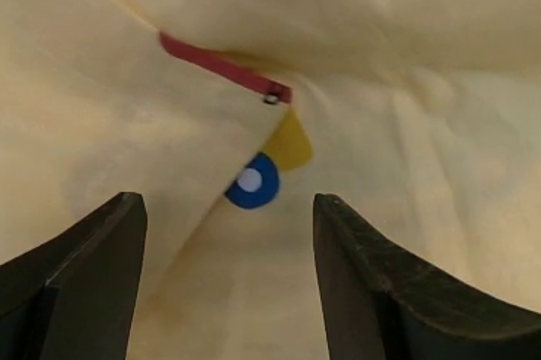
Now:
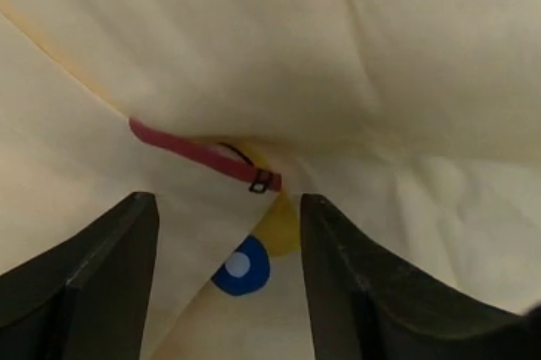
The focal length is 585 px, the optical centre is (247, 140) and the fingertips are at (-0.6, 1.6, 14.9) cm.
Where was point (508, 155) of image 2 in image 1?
[492, 64]
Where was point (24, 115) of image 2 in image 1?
[53, 39]
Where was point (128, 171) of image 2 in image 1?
[152, 90]
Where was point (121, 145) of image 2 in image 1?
[146, 63]
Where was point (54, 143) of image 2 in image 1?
[81, 65]
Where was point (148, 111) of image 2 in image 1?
[177, 23]
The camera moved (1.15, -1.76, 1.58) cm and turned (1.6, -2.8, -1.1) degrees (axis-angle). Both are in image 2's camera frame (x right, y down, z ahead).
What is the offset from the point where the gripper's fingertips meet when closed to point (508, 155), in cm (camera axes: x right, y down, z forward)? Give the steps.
Match in image 1: (492, 64)
Lens distortion: small
With the camera's turn undone = (492, 64) rotated by (-1.6, 2.8, 1.1) degrees = (527, 84)
Shift in y = 84 - 155 = -71 px
Pixels from centre = 84 - 140 = -56 px
Depth = (focal length * move down - pixels from centre * move ahead) / shift = (585 * (-1.76) - (-56) * 1.58) / (-71) = (-1029.6 - (-88.48)) / (-71) = -941.12 / (-71) = 13.3 cm
Right of the camera = (x - centre x) * depth / focal length = (508 - 247) * 13.3 / 585 = 5.9 cm
Down from the camera = (y - centre y) * depth / focal length = (155 - 140) * 13.3 / 585 = 0.3 cm
Offset = (right, down, depth) - fingertips = (5.9, 0.3, 13.3) - (-0.6, 1.6, 14.9) = (6.5, -1.3, -1.6) cm
Between the fingers? no
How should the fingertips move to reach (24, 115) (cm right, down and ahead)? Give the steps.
Match in image 1: (53, 39)
Lens distortion: small
With the camera's turn undone = (53, 39) rotated by (-1.6, 2.8, 1.1) degrees = (87, 54)
Shift in x = 87 - 24 = 63 px
Pixels from centre = 87 - 247 = -160 px
Depth = (focal length * move right - pixels from centre * move ahead) / shift = (585 * 1.15 - (-160) * 1.58) / 63 = (672.75 - (-252.8)) / 63 = 925.55 / 63 = 14.7 cm
Right of the camera = (x - centre x) * depth / focal length = (24 - 247) * 14.7 / 585 = -5.6 cm
Down from the camera = (y - centre y) * depth / focal length = (115 - 140) * 14.7 / 585 = -0.6 cm
Offset = (right, down, depth) - fingertips = (-5.6, -0.6, 14.7) - (-0.6, 1.6, 14.9) = (-5.0, -2.2, -0.2) cm
Between the fingers? no
